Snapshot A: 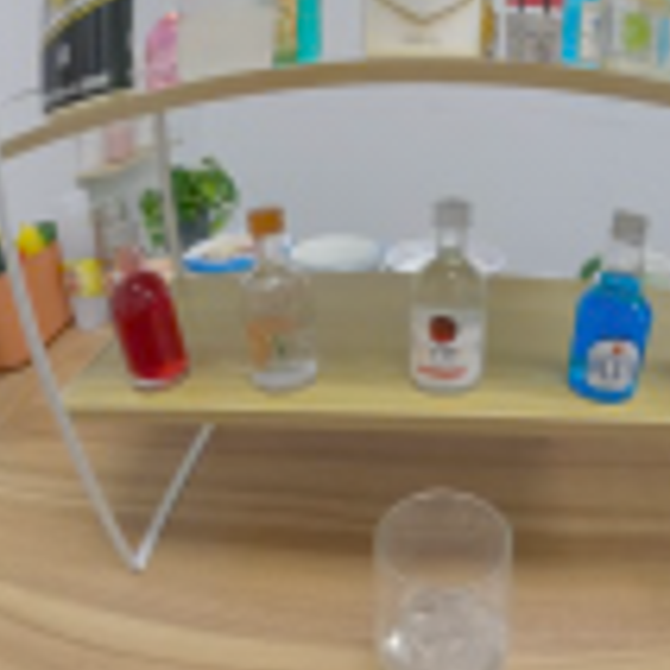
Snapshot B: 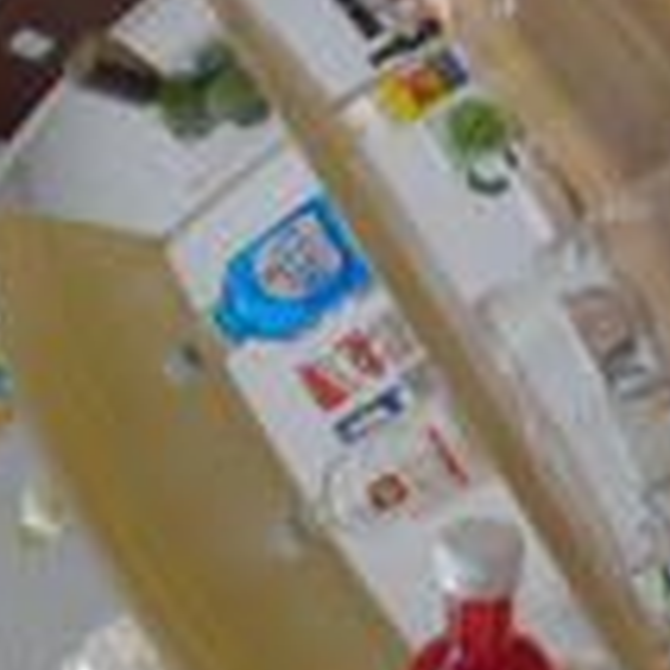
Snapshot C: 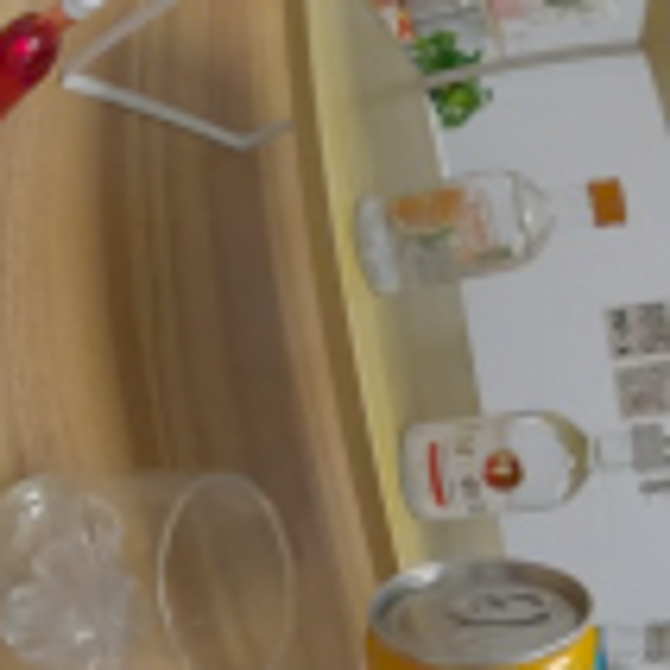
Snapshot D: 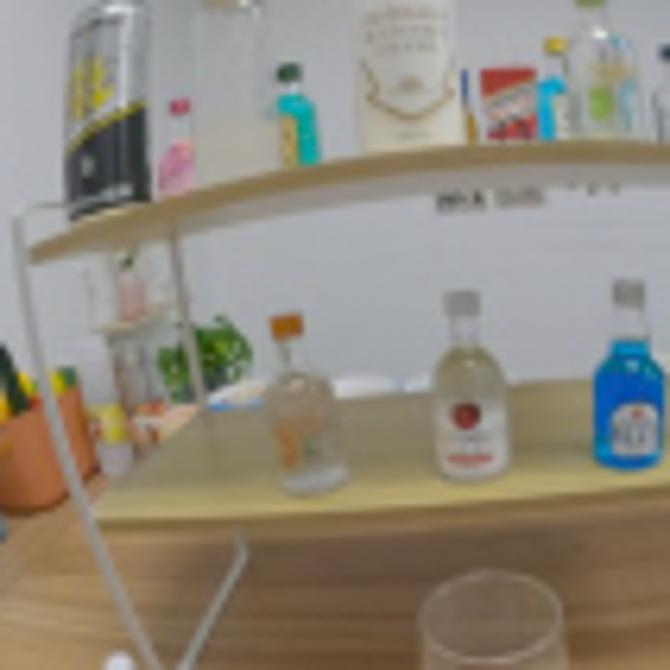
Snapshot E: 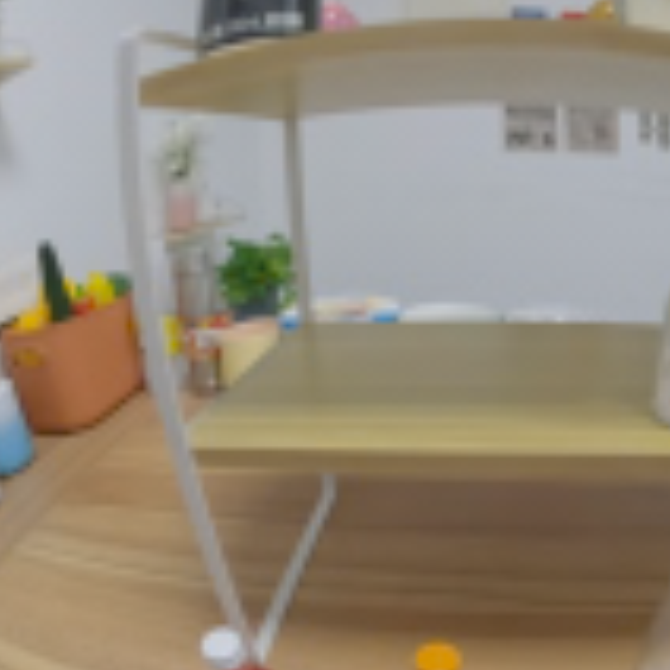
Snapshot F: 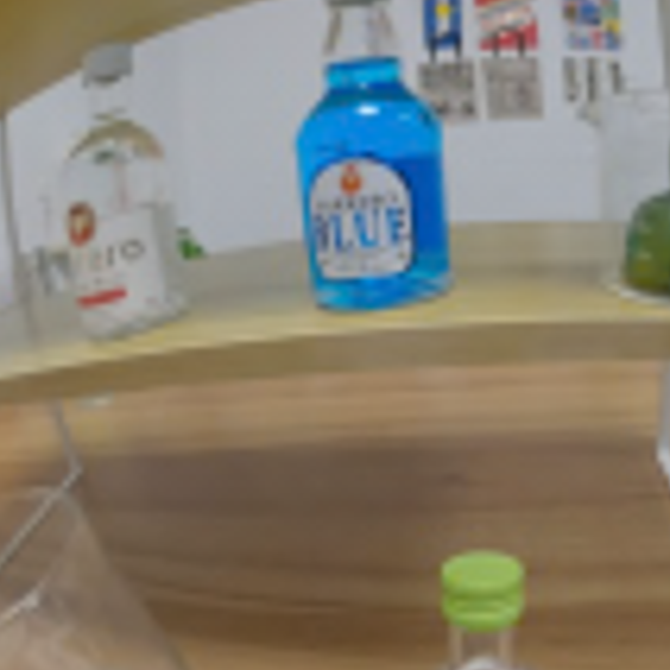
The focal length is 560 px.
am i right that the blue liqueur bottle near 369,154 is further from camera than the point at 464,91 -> No
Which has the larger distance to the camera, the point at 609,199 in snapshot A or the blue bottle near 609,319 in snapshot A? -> point at 609,199 in snapshot A
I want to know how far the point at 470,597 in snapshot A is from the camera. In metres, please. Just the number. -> 0.204
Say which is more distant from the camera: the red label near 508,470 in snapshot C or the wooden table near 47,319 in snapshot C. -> wooden table
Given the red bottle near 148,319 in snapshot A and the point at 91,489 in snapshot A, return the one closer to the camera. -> red bottle near 148,319 in snapshot A
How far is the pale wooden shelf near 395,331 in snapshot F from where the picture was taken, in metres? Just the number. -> 0.128
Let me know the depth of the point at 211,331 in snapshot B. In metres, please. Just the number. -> 0.224
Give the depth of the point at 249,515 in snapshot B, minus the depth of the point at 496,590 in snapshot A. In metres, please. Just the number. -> 0.109
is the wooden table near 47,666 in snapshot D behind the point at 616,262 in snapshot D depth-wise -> No
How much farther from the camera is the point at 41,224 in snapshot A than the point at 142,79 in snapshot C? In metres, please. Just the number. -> 0.466
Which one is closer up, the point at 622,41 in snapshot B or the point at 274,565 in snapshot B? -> point at 622,41 in snapshot B
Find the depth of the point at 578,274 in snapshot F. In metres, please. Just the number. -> 0.158
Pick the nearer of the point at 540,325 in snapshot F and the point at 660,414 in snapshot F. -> point at 540,325 in snapshot F
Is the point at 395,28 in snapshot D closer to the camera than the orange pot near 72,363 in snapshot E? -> Yes
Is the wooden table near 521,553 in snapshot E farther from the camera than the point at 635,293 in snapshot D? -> Yes
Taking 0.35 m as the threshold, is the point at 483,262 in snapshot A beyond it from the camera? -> Yes
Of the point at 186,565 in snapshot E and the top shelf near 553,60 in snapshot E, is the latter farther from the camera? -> No
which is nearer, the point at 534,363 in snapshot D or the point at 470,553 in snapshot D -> point at 470,553 in snapshot D
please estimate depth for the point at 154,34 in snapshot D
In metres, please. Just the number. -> 1.760
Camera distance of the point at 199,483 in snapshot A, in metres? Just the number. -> 0.481
